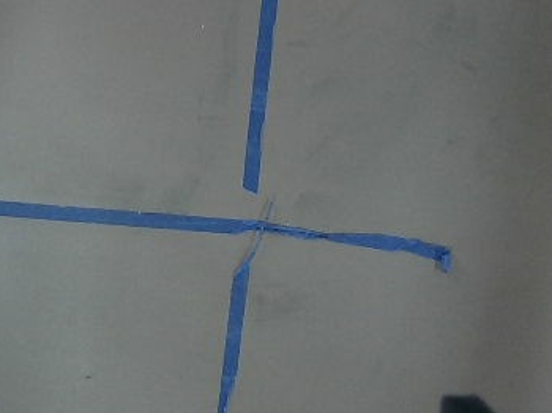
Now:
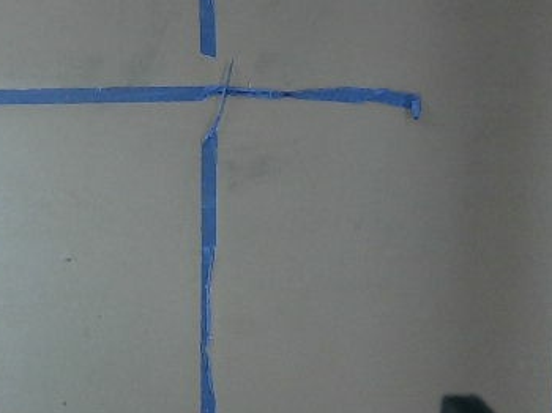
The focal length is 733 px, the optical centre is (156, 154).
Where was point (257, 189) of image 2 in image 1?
[283, 325]
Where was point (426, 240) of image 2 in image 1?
[440, 387]
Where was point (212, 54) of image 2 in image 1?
[254, 190]
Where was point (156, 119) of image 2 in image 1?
[192, 247]
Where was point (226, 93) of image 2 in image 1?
[263, 229]
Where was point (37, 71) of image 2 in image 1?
[77, 190]
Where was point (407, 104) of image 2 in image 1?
[437, 257]
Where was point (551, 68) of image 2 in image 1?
out of view
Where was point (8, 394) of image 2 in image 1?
out of view
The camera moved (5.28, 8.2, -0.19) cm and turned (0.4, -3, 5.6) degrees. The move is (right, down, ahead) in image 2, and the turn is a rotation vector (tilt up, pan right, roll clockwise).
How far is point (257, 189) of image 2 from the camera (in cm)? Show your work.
Match in image 1: (283, 325)
Lens distortion: small
Without the rotation = (283, 325) rotated by (-0.4, 3, -5.6) degrees = (340, 317)
Disparity in y = 317 - 189 = 128 px
Pixels from centre = 317 - 154 = 163 px
Depth = (focal length * move down - pixels from centre * move ahead) / disparity = (733 * 8.2 - 163 * (-0.19)) / 128 = (6010.6 - (-30.97)) / 128 = 6041.57 / 128 = 47.2 cm
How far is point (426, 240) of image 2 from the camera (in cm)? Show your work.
Match in image 1: (440, 387)
Lens distortion: small
Without the rotation = (440, 387) rotated by (-0.4, 3, -5.6) degrees = (508, 367)
Disparity in y = 367 - 240 = 127 px
Pixels from centre = 367 - 154 = 213 px
Depth = (focal length * move down - pixels from centre * move ahead) / disparity = (733 * 8.2 - 213 * (-0.19)) / 127 = (6010.6 - (-40.47)) / 127 = 6051.07 / 127 = 47.6 cm
